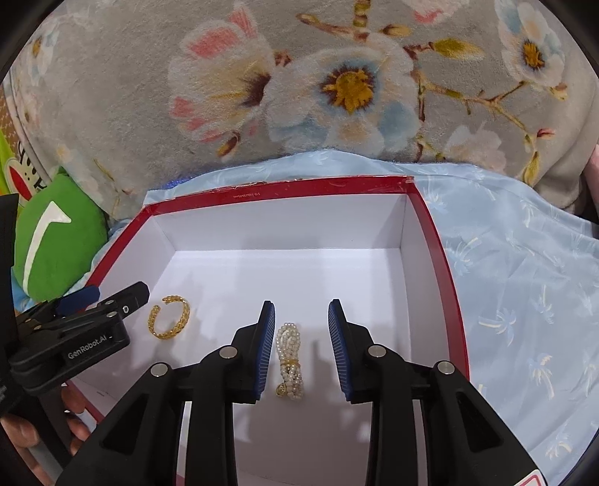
(1) dist the point at (276, 234) to the point at (346, 376)? (in centimeters)
Solution: ~19.3 cm
(2) dist the point at (339, 82) to the point at (298, 259)? (in centimeters)
Solution: ~22.7 cm
(3) dist the point at (379, 262) to the point at (437, 137)? (in centimeters)
Solution: ~22.2 cm
(4) Work out how far the point at (346, 376) is from the camera's viewpoint. (in centimeters)
Solution: Roughly 6.9 cm from the viewpoint.
